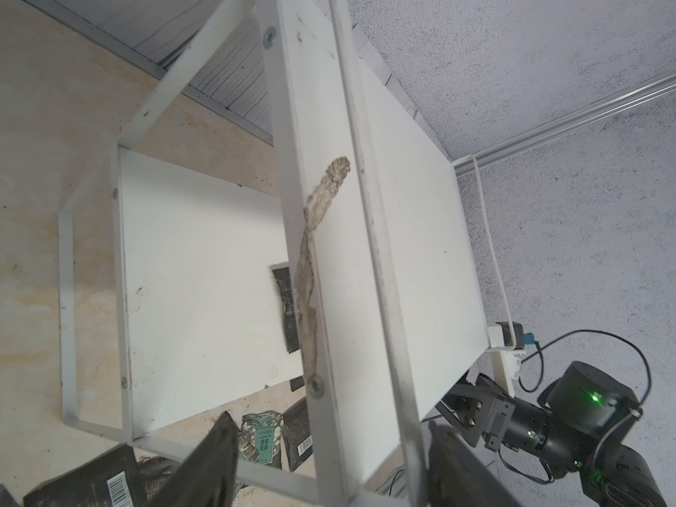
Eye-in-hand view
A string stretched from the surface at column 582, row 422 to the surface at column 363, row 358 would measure 375 millimeters.
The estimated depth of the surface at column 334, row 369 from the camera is 97 millimeters.
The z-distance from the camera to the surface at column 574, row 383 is 349 millimeters.
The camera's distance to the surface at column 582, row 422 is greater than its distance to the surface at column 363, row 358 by 228 millimeters.
